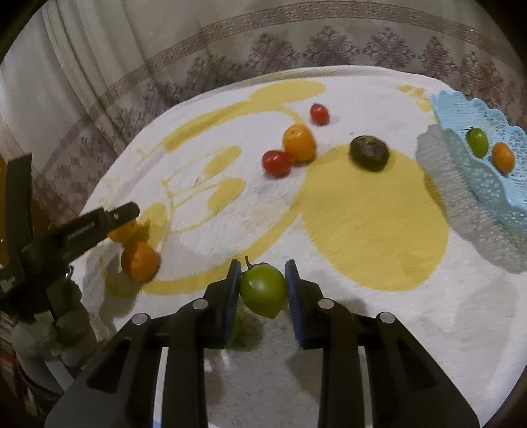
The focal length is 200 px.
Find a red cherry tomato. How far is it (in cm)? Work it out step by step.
Position in the image: (277, 162)
Opposite edges: (261, 160), (290, 167)
Span in the image = sqrt((290 - 261)**2 + (167 - 160)**2) = 30 px
Physical span ~ 2.9 cm
Distance from the camera = focal length * physical span / span in the image = 200 * 2.9 / 30 = 19.3 cm
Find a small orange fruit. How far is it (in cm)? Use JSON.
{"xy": [299, 142], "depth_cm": 18.0}
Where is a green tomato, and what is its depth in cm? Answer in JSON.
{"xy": [262, 285], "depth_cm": 10.9}
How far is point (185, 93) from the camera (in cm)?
49.9
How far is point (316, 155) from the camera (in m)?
0.20
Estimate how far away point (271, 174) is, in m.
0.20
